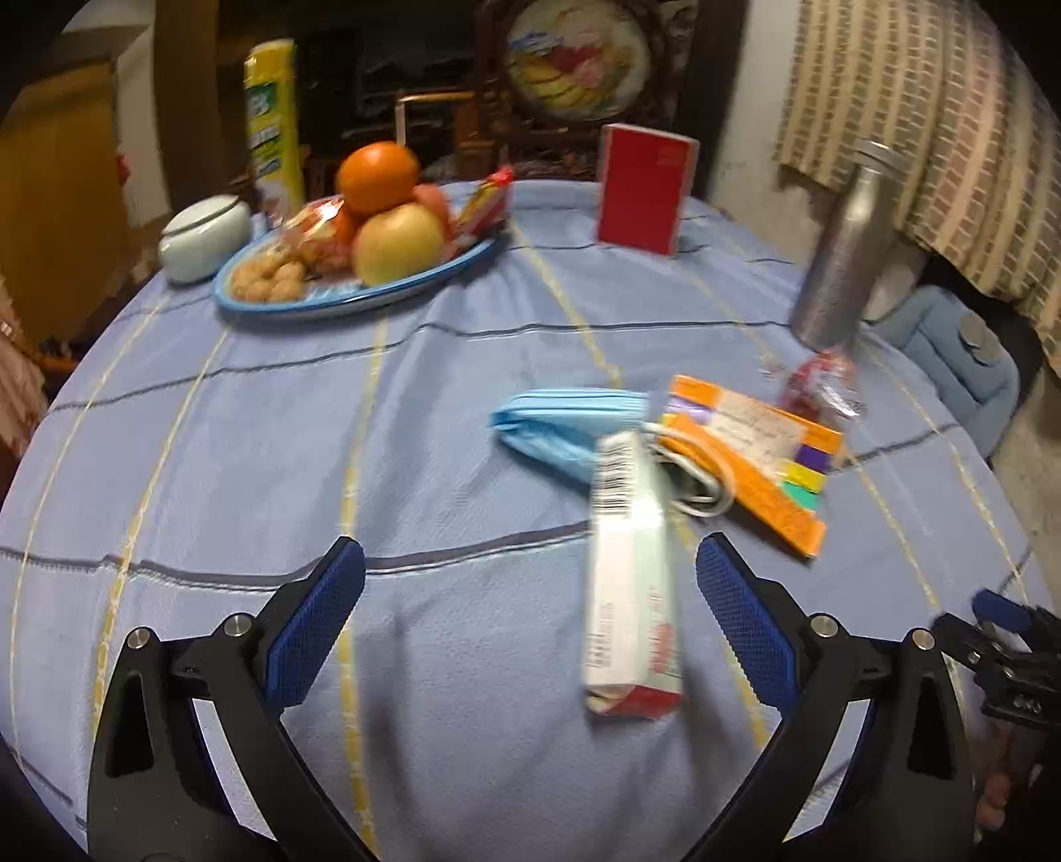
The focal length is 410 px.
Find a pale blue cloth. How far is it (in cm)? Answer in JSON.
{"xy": [488, 758], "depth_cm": 11.0}
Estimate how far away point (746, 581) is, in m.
0.083
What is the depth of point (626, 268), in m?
0.392
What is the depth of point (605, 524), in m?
0.147
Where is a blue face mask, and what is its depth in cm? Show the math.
Position in the image: (554, 426)
Endpoints: (568, 388), (568, 475)
Apparent span = 475 - 388 = 87 px
Actual span ≈ 4.3 cm
Depth = focal length × actual span / apparent span = 410 × 4.3 / 87 = 20.3 cm
